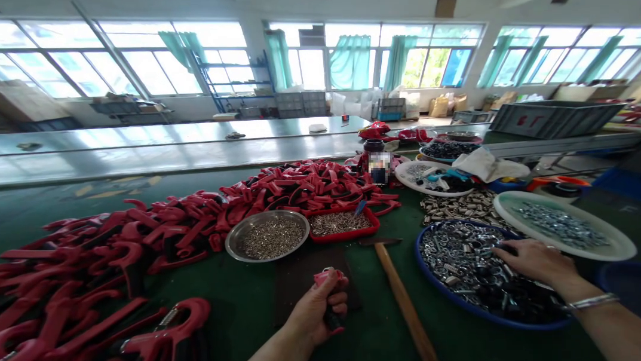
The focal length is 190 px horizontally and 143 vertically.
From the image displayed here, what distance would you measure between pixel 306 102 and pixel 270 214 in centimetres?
543.0

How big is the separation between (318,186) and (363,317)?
0.399m

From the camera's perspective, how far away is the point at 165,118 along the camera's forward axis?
5.285 meters

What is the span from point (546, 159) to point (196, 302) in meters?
4.018

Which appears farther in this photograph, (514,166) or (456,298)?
(514,166)

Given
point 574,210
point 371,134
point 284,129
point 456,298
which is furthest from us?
point 284,129

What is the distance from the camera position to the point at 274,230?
484mm

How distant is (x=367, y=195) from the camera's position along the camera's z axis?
605 millimetres

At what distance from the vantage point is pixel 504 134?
137.7 centimetres

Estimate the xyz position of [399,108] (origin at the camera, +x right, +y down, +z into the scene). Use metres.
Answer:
(2.188, -2.598, 5.177)

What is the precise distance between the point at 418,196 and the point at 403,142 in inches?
26.36

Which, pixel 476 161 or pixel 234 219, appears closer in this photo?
pixel 234 219

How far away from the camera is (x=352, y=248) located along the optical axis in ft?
1.376

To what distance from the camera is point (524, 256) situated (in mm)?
274

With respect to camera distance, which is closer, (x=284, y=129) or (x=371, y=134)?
(x=371, y=134)

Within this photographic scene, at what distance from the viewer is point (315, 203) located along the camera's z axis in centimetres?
53.5

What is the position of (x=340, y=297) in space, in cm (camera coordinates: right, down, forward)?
(3.1, 24.5, 26.8)

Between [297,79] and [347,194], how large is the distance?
5502mm

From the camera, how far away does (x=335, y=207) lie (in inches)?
20.51

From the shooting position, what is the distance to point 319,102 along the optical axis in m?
5.237

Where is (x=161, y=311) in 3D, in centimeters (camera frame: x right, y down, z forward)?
(-27.3, 29.9, 31.7)

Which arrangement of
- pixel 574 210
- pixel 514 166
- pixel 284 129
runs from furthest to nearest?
pixel 284 129
pixel 514 166
pixel 574 210

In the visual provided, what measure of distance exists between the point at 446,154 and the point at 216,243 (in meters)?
0.892
